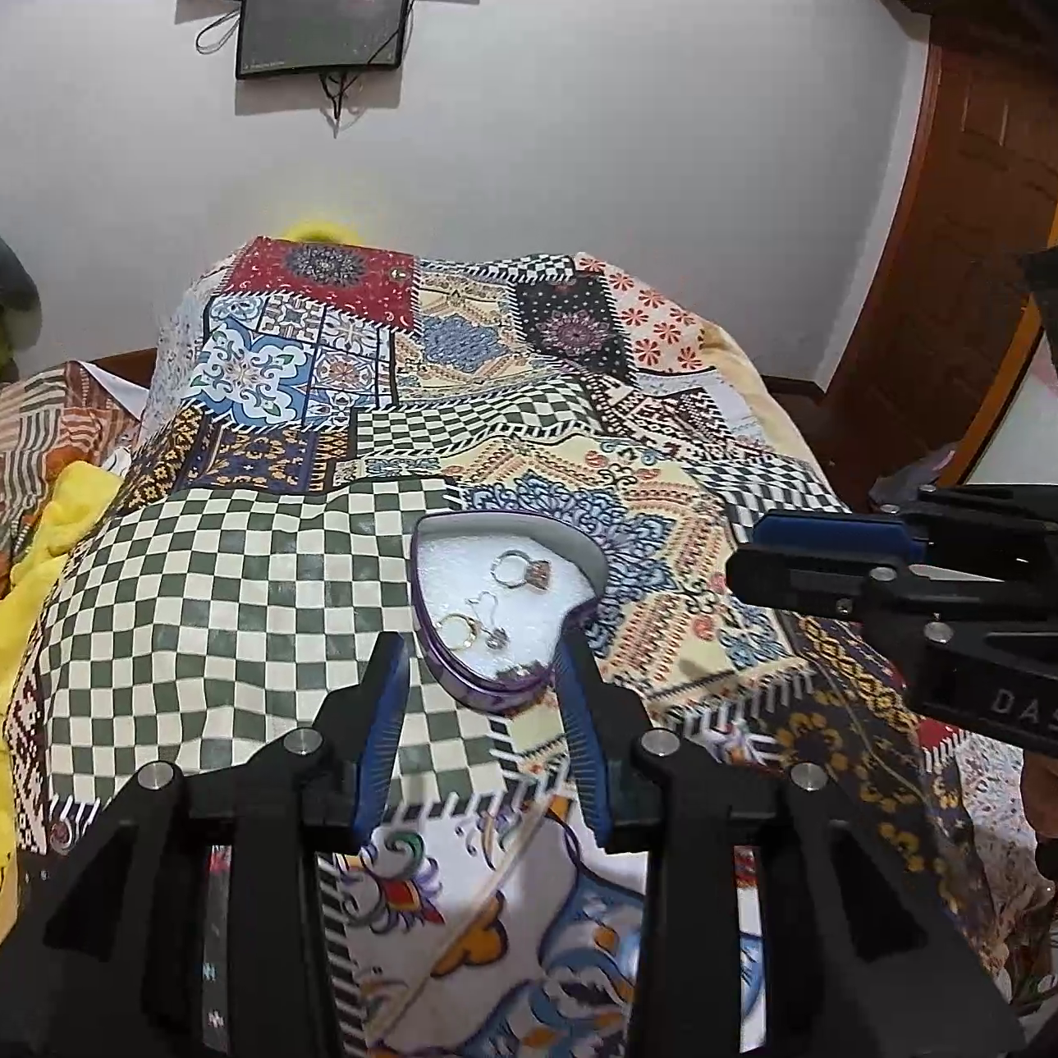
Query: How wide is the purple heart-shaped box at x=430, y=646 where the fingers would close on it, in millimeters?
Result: 79 mm
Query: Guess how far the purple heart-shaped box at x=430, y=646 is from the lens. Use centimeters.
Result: 21.9 cm
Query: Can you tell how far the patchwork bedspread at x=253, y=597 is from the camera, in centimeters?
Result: 23.3 cm
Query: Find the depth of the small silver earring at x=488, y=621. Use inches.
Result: 9.1 in
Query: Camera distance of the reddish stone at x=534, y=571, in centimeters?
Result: 25.0 cm
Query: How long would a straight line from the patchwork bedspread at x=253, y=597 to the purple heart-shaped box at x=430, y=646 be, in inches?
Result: 3.7 in
